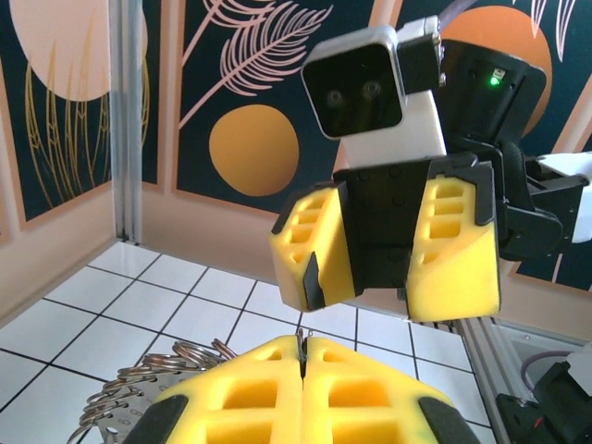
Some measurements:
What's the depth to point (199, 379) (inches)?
It's 2.8 in away.

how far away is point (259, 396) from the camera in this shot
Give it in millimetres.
Roughly 72 mm.

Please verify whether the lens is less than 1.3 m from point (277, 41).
yes

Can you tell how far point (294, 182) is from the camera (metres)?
It's roughly 0.715 m from the lens.

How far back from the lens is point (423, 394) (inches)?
2.5 in, roughly.

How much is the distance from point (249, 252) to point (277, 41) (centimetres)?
41.8 cm or so.

